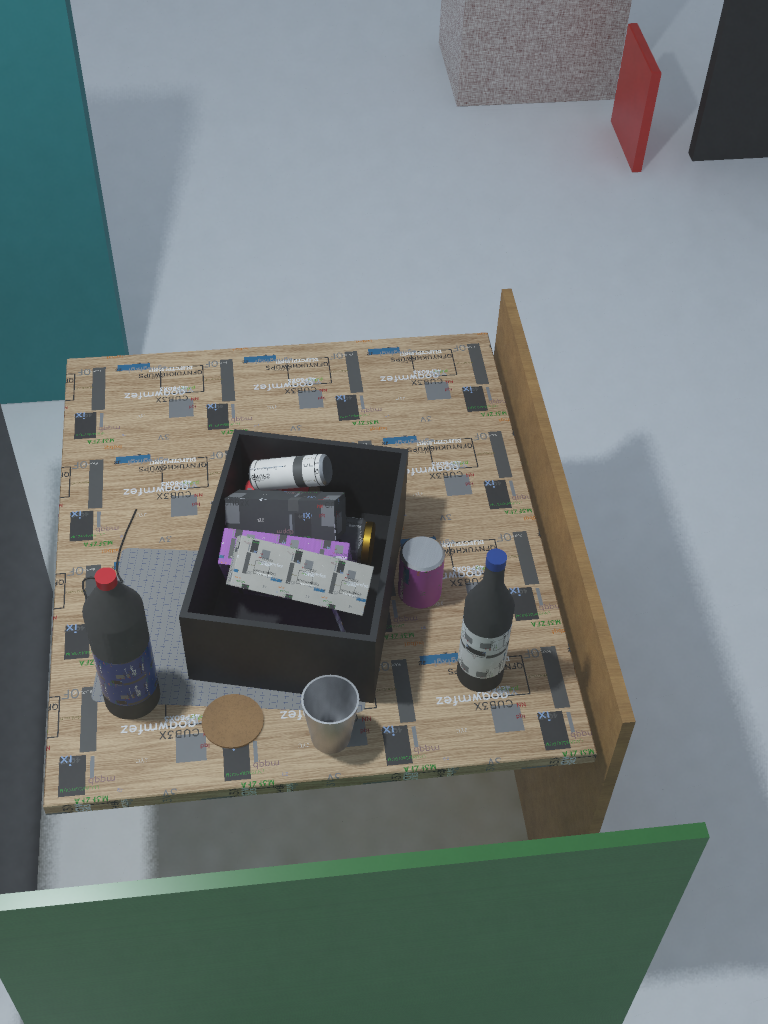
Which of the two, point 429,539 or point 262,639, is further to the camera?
point 429,539

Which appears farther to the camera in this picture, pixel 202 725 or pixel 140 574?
pixel 140 574

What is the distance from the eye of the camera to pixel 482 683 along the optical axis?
2.061 m

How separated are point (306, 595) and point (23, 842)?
0.987m

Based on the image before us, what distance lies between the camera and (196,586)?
200.4 centimetres

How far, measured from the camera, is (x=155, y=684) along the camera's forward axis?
6.618ft

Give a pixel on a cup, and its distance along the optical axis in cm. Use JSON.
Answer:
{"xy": [330, 707], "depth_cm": 201.4}

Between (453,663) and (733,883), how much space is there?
98.7cm

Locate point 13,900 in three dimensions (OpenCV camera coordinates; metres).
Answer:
(-0.421, 0.442, 1.473)

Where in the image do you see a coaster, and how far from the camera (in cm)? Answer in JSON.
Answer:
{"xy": [232, 721], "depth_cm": 202.9}

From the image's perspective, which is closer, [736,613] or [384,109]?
[736,613]

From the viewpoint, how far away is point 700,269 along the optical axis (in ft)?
13.118

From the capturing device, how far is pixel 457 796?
2.801m

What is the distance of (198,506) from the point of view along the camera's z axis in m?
2.321

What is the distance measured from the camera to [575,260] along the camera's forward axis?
157.94 inches

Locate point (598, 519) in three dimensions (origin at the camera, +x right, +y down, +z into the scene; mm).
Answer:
(550, 19, 3326)

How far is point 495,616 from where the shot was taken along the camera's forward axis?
6.345 ft

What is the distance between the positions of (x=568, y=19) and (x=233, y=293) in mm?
1541

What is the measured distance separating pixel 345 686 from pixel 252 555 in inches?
9.69
